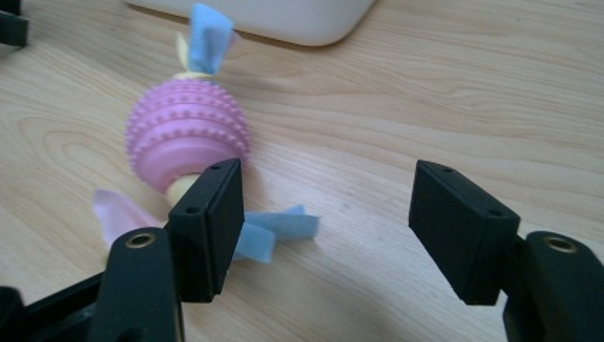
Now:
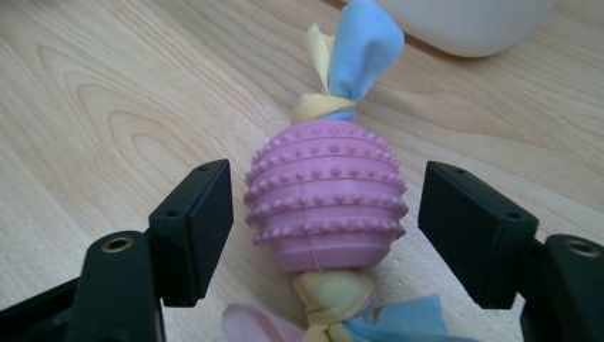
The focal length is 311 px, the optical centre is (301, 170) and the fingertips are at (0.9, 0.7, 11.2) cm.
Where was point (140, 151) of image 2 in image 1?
[68, 155]
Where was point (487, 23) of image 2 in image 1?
[314, 14]
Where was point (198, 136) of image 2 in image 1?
[116, 136]
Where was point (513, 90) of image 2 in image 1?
[359, 62]
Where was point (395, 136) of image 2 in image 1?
[269, 107]
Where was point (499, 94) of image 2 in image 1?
[348, 66]
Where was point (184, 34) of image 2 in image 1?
[106, 72]
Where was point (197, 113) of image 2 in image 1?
[115, 121]
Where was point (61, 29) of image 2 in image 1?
[7, 85]
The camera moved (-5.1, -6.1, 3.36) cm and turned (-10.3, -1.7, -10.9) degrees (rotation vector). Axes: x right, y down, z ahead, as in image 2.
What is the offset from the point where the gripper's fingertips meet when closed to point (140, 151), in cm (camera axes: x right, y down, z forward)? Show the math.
Match in image 1: (68, 155)
Lens distortion: small
Without the rotation = (68, 155) rotated by (10.3, 1.7, 10.9) degrees = (86, 55)
Parallax in y = 55 - 151 = -96 px
Pixels from centre = 55 - 170 = -115 px
Depth = (focal length * move down - pixels from centre * move ahead) / parallax = (311 * (-6.1) - (-115) * 3.36) / (-96) = (-1897.1 - (-386.4)) / (-96) = -1510.7 / (-96) = 15.7 cm
Right of the camera = (x - centre x) * depth / focal length = (140 - 301) * 15.7 / 311 = -8.1 cm
Down from the camera = (y - centre y) * depth / focal length = (151 - 170) * 15.7 / 311 = -1.0 cm
Offset = (right, down, depth) - fingertips = (-8.1, -1.0, 15.7) - (0.9, 0.7, 11.2) = (-9.0, -1.7, 4.5) cm
Would the fingertips close on that exact spot? no
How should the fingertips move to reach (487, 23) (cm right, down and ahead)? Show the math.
Match in image 1: (314, 14)
Lens distortion: small
Without the rotation = (314, 14) rotated by (10.3, 1.7, 10.9) degrees = (364, -57)
Parallax in x = 364 - 487 = -123 px
Pixels from centre = 364 - 301 = 63 px
Depth = (focal length * move right - pixels from centre * move ahead) / parallax = (311 * (-5.1) - 63 * 3.36) / (-123) = (-1586.1 - 211.68) / (-123) = -1797.78 / (-123) = 14.6 cm
Right of the camera: about 8.9 cm
Down from the camera: about -7.0 cm
Offset = (right, down, depth) - fingertips = (8.9, -7.0, 14.6) - (0.9, 0.7, 11.2) = (8.0, -7.7, 3.4) cm
Would the fingertips close on that exact spot? no
